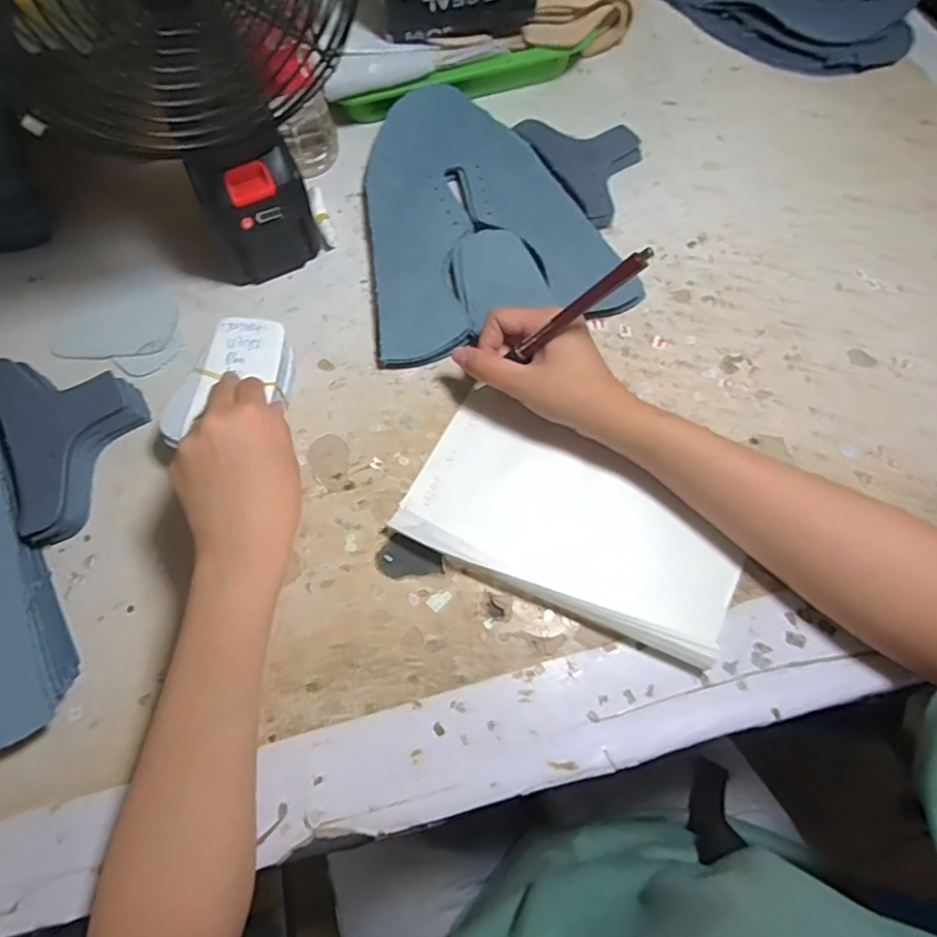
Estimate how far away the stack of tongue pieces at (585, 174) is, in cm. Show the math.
Edges: (522, 120), (610, 225)
Actual span ≈ 11.5 cm
Apparent span = √((610 - 522)² + (225 - 120)²) = 137 px
Focal length ≈ 600 px
Depth = focal length · actual span / apparent span = 600 · 11.5 / 137 = 50.4 cm
